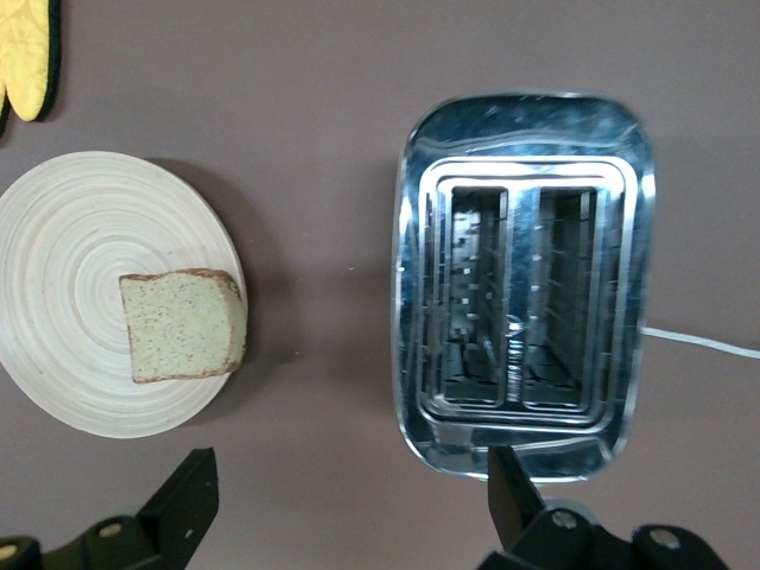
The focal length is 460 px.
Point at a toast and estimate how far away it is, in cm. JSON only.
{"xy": [184, 323], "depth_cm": 46.7}
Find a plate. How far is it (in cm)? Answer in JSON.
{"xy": [71, 273], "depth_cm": 50.4}
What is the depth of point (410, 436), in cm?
30.8
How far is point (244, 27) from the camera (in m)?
0.46
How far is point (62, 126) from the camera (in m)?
0.50
